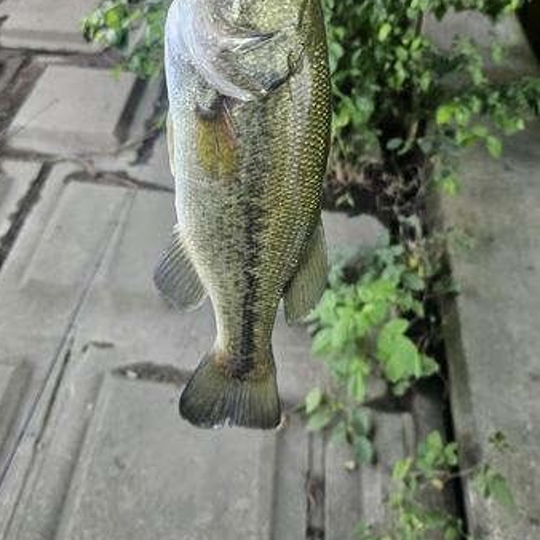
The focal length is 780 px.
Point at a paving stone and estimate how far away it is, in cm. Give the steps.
Position in the image: (74, 112)
Endpoints: (8, 135), (136, 91)
Apparent size = √((136 − 8)² + (135 − 91)²) = 135 px
Real size ≈ 20.0 cm
Depth = focal length × real size / apparent size = 780 × 20.0 / 135 = 115.6 cm
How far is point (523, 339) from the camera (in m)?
0.803
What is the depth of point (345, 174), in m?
1.050
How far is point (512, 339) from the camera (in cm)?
80.4
